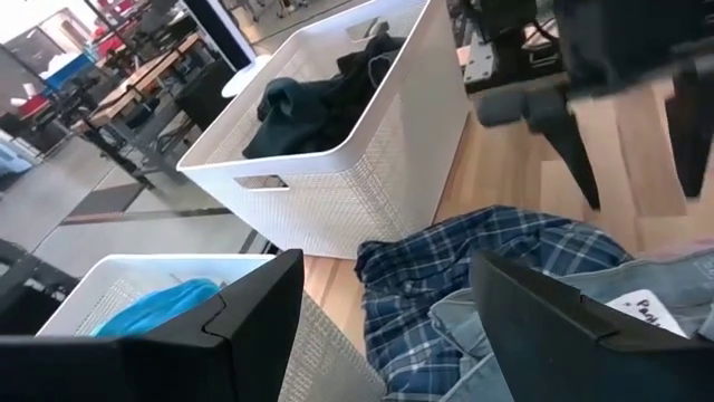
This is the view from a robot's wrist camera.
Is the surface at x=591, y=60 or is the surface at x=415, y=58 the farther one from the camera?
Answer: surface at x=415, y=58
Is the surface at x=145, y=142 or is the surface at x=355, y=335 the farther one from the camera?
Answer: surface at x=145, y=142
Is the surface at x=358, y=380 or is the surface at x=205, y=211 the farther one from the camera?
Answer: surface at x=205, y=211
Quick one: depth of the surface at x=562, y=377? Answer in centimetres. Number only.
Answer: 6.7
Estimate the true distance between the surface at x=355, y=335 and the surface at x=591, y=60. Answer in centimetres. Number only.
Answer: 37.3
